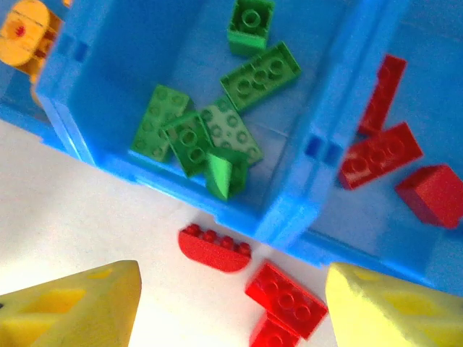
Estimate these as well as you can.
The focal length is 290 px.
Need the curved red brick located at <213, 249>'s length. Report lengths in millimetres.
About 62 mm.
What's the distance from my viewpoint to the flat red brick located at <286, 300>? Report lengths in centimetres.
About 23.4 cm.
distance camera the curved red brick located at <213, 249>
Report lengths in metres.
About 0.230 m.
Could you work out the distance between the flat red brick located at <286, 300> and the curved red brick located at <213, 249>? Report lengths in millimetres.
About 74 mm.
